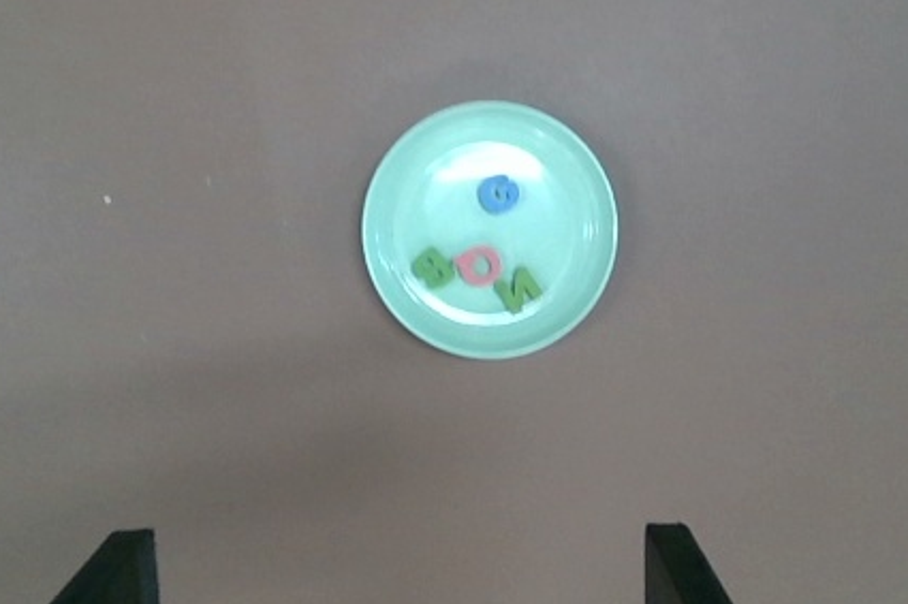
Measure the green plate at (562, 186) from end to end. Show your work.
Real size ≈ 20.1 cm
Endpoints: (398, 321), (581, 139)
Size in pixels = √((581 − 398)² + (321 − 139)²) = 258 px
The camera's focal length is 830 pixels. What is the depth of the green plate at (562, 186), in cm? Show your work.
Depth = focal length × real size / size in pixels = 830 × 20.1 / 258 = 64.7 cm
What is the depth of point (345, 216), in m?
0.663
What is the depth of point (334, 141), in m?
0.660
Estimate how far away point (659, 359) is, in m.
0.672
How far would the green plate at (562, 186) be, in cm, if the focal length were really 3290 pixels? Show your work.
Depth = focal length × real size / size in pixels = 3290 × 20.1 / 258 = 256.3 cm
